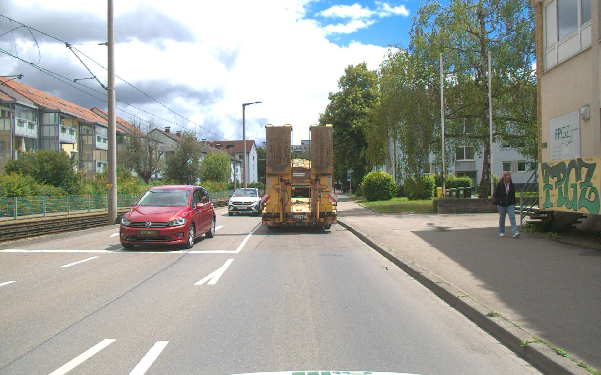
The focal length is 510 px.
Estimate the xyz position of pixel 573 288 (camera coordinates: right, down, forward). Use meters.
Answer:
(3.71, 1.38, 7.00)

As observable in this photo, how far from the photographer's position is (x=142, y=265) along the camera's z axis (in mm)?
10363

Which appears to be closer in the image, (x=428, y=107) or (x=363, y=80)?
(x=428, y=107)

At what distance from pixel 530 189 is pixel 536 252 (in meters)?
4.01

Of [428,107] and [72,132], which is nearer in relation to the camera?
[428,107]

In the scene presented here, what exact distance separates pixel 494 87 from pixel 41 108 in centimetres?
3747

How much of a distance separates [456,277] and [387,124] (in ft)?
74.8

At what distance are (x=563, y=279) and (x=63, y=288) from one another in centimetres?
770

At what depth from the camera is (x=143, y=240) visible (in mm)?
12734

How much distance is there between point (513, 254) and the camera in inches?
414

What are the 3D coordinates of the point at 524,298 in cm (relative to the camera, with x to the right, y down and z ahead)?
(287, 142, 661)

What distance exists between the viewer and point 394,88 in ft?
99.8

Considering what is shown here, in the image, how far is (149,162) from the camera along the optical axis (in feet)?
170

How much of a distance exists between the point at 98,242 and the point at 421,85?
1993 cm

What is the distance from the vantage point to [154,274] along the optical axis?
9.30 meters

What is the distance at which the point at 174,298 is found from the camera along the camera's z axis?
729 cm

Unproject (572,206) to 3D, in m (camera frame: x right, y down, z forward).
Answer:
(6.13, 0.48, 11.61)

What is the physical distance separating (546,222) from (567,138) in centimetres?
277

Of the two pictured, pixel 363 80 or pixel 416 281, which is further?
pixel 363 80

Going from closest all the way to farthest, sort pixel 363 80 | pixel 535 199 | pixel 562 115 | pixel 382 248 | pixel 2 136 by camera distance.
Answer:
1. pixel 382 248
2. pixel 535 199
3. pixel 562 115
4. pixel 2 136
5. pixel 363 80

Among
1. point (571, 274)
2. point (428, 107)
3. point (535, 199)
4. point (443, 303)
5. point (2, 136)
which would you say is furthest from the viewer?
point (2, 136)

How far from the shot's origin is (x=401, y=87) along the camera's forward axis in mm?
28566

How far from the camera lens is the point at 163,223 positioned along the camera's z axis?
41.9ft
